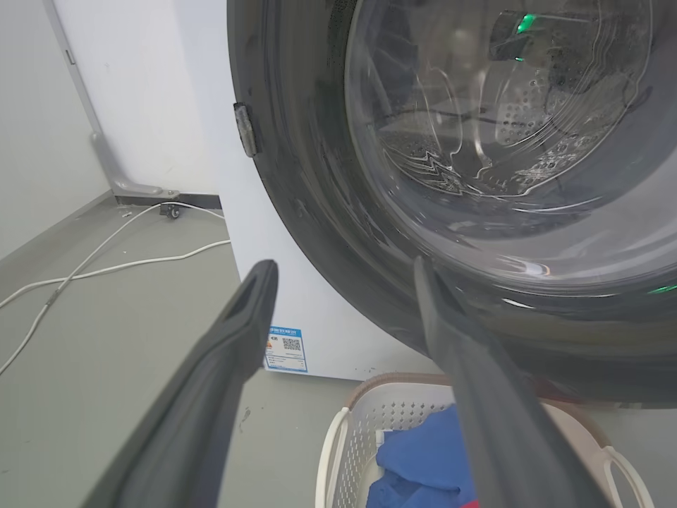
the depth at pixel (x=407, y=399)?
1. 26.7 inches 2. 17.9 inches

2

Work out how far pixel (x=214, y=79) is from the camera's viewpoint.
1. 29.3 inches 2. 12.6 inches 3. 8.3 inches 4. 19.2 inches

2

Give me the depth of pixel (x=628, y=456).
1. 40.5 inches 2. 18.6 inches

2

How far does pixel (x=668, y=180) lie from the point of view of this shot?
1. 8.3 inches 2. 12.3 inches

2

How far off is pixel (x=328, y=72) from whoever took this picture?
1. 11.5 inches 2. 22.0 inches

1

From the camera, how far is pixel (x=292, y=267)?
1. 17.6 inches 2. 26.1 inches

1

Where along the depth axis is pixel (x=584, y=114), counting from the camera?
1. 4.4 inches 2. 12.6 inches 3. 7.4 inches 4. 21.2 inches

2

